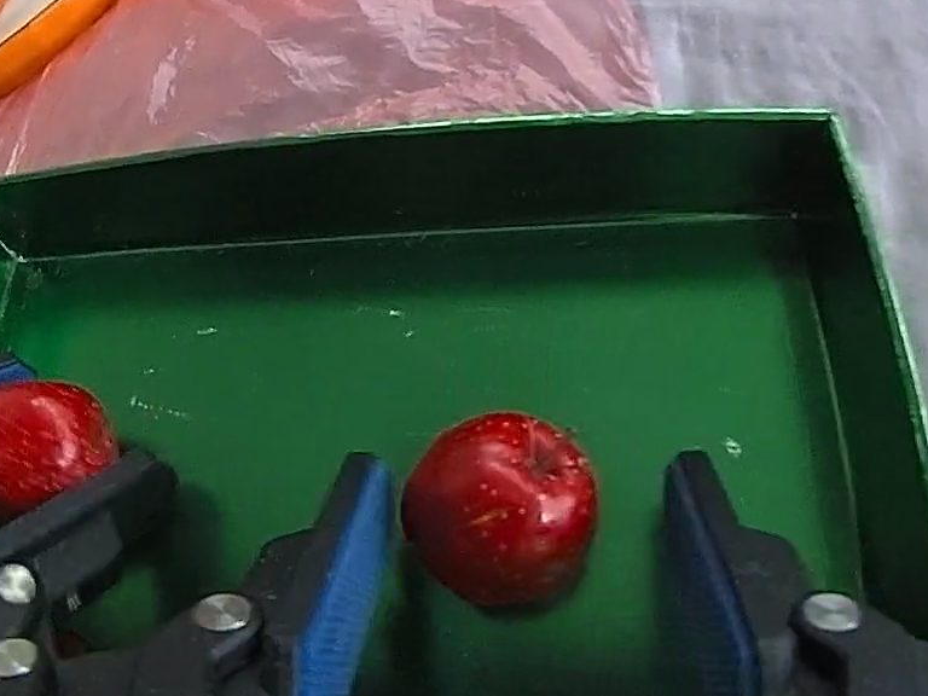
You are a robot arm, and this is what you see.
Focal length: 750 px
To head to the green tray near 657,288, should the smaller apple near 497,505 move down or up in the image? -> Up.
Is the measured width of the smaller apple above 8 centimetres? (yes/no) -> No.
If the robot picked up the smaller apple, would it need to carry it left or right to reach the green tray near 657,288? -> Right.
